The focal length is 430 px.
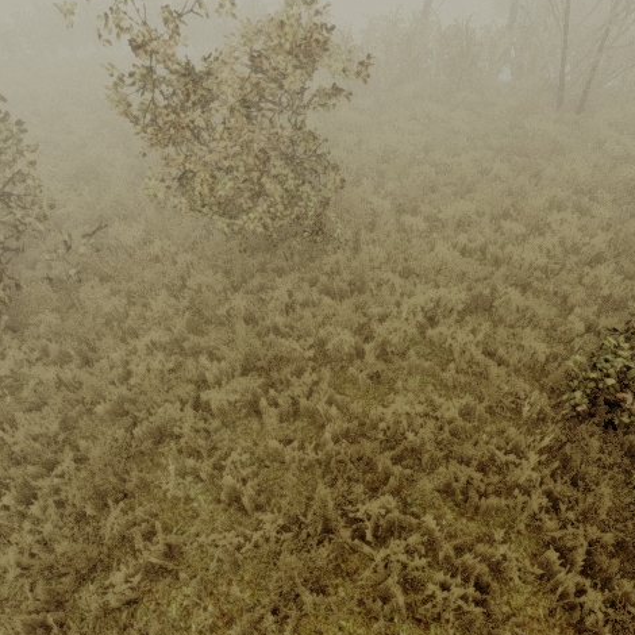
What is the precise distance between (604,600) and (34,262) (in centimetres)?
995

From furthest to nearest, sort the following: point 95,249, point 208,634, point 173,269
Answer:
point 95,249
point 173,269
point 208,634

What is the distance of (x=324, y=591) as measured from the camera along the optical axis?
13.5 ft

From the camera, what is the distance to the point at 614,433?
4.91m

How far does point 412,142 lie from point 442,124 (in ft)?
5.94

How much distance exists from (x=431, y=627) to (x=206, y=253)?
6.48 metres

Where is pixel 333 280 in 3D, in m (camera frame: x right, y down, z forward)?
(0.27, -0.59, 7.25)

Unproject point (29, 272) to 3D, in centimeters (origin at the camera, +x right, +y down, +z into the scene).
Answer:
(-496, -74, 787)

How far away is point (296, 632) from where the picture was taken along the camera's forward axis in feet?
12.7

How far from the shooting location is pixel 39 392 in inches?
238

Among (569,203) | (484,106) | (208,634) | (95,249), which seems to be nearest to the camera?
(208,634)

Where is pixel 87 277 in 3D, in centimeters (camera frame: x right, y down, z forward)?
(-402, -66, 793)

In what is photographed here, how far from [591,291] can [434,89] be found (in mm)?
9187

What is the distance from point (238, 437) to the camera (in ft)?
18.1

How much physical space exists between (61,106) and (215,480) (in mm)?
13543

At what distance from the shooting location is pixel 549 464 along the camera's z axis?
490 centimetres

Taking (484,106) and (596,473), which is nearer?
(596,473)

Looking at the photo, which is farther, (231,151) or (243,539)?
(231,151)

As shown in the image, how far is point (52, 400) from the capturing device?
553cm

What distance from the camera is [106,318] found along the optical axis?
23.6 feet

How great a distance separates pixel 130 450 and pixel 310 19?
5.69 meters

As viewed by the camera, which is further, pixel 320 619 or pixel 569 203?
pixel 569 203

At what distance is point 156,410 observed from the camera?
18.1ft
